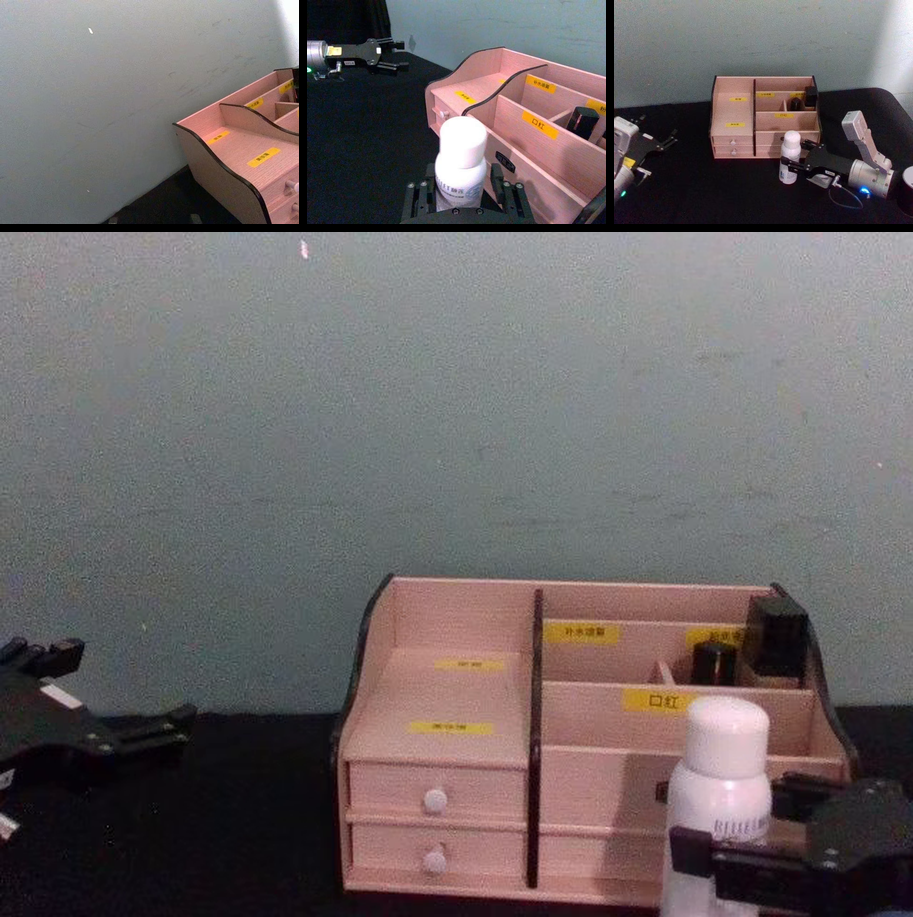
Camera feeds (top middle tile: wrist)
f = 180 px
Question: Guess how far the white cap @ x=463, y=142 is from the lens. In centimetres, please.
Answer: 11.8 cm.

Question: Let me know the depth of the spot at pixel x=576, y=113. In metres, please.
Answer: 0.206 m.

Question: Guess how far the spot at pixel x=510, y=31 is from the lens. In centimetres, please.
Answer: 43.7 cm.

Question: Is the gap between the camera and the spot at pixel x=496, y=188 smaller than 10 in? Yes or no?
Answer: Yes.

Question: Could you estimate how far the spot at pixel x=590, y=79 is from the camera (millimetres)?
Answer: 262 mm.

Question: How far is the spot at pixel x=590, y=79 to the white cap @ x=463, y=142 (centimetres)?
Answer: 24.7 cm.

